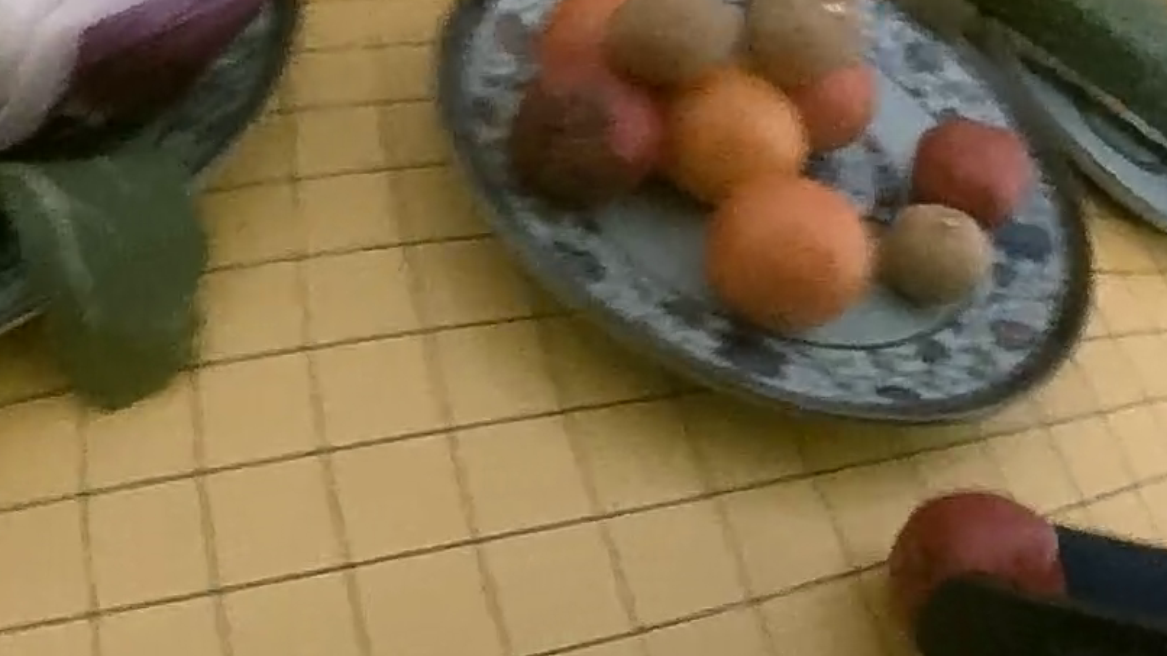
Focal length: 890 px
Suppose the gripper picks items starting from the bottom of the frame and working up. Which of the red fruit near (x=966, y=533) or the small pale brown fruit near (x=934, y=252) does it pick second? the small pale brown fruit
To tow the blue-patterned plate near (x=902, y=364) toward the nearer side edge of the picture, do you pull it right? yes
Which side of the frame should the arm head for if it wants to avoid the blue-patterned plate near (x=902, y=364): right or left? left
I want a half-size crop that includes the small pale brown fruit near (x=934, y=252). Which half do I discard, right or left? left
